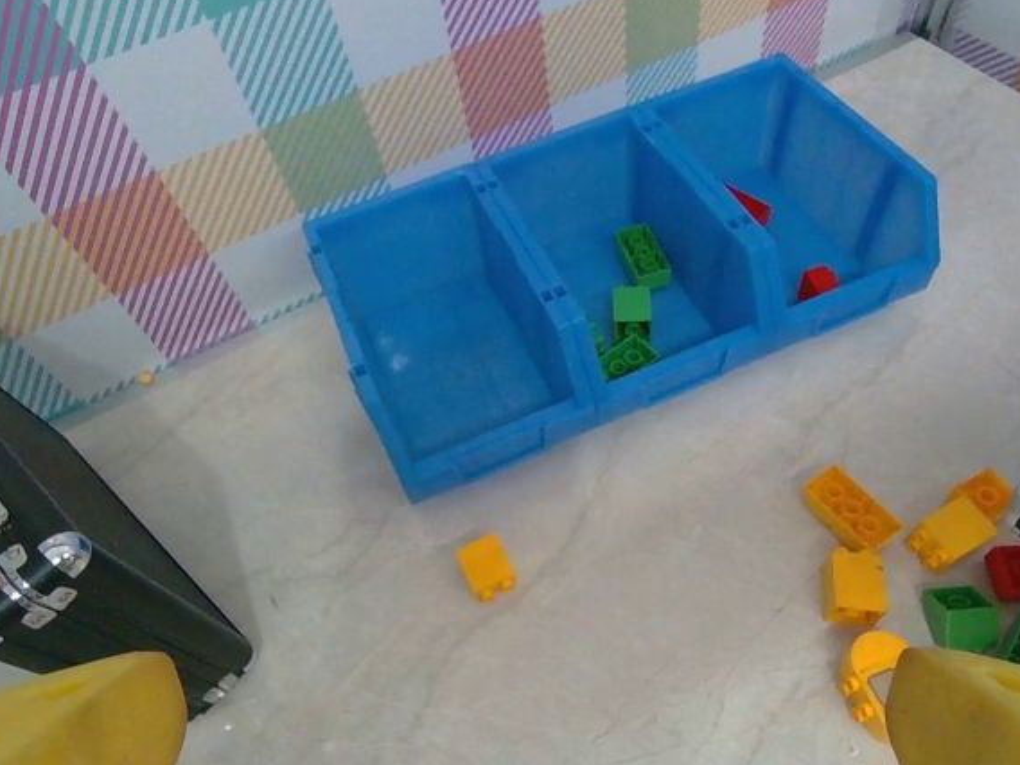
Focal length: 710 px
If objects are stored in an array ordered by image column, with index 0 at the left, which gets the last index: the orange lego at <487, 568> or the small orange studded plastic brick at <862, 523>? the small orange studded plastic brick
In a horizontally flipped copy of this image, which side of the small orange studded plastic brick at <862, 523> would the orange lego at <487, 568> be on, right or left? right
